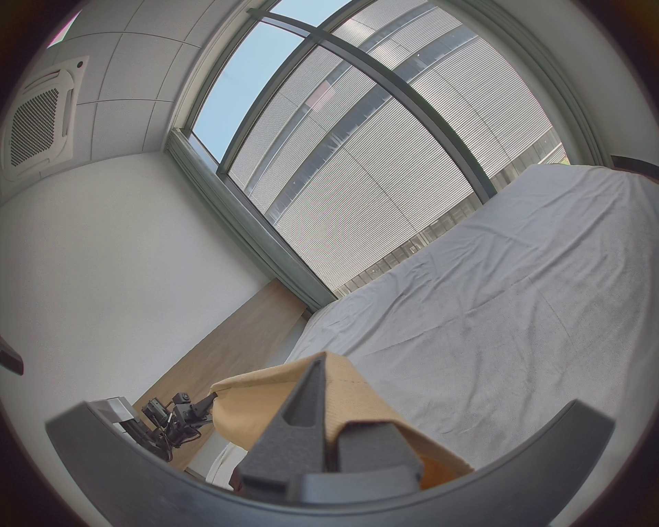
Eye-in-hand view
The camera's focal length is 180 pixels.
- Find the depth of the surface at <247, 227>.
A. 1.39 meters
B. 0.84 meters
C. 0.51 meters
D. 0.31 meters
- A
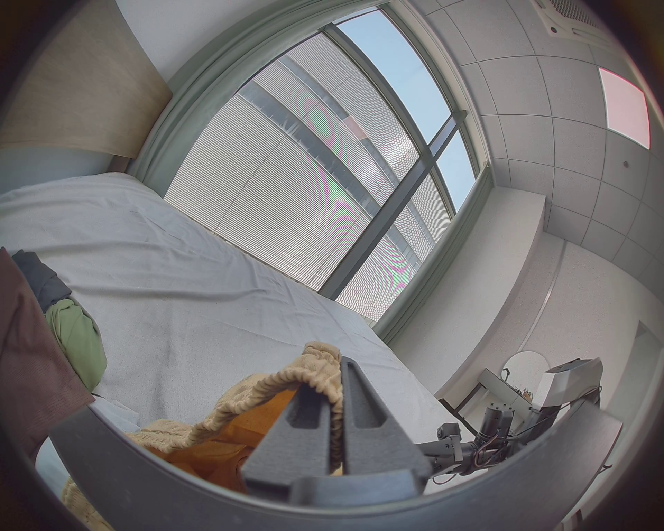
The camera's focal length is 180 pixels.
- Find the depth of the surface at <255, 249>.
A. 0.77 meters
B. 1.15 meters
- B
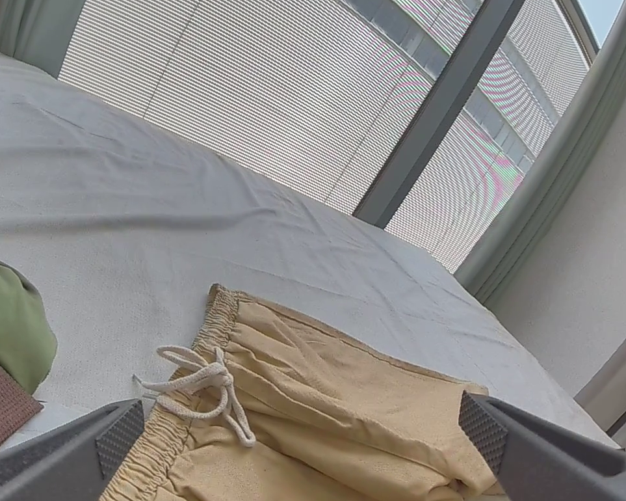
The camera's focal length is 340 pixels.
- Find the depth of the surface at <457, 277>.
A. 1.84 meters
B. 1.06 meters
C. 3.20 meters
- A
